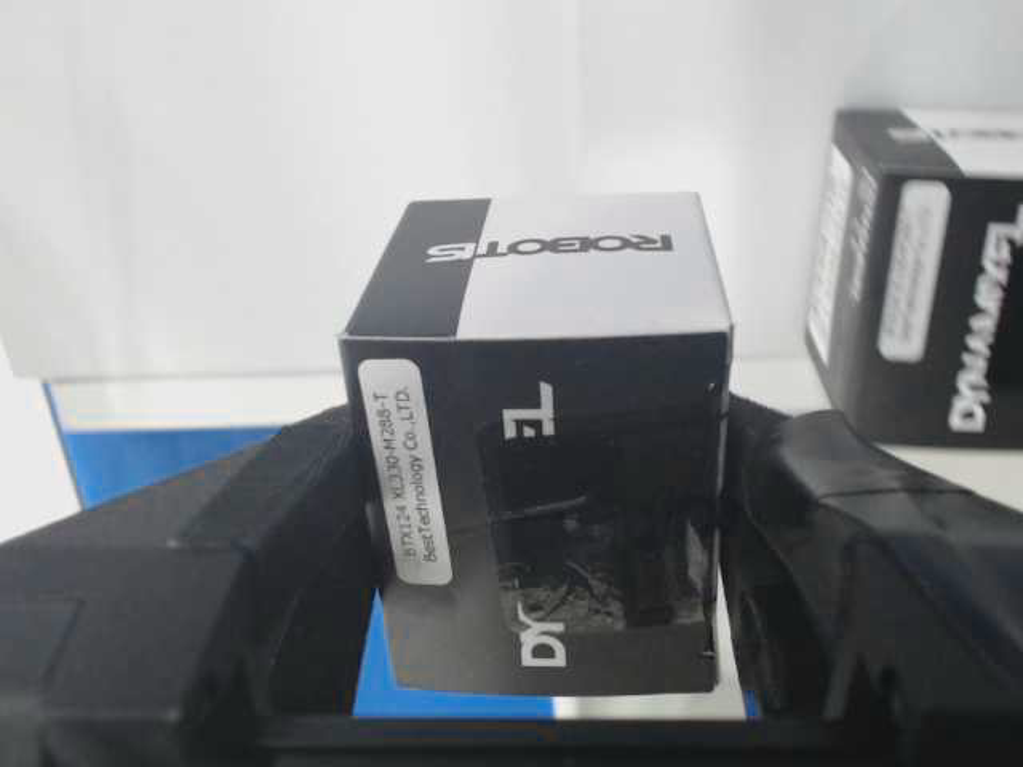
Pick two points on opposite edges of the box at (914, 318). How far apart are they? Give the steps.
Actual size ≈ 7.5 cm
Opposite edges: (914, 111), (914, 443)
Size in pixels = 443 - 111 = 332 px
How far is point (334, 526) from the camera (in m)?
0.12
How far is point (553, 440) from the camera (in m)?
0.13
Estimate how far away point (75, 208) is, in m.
0.27
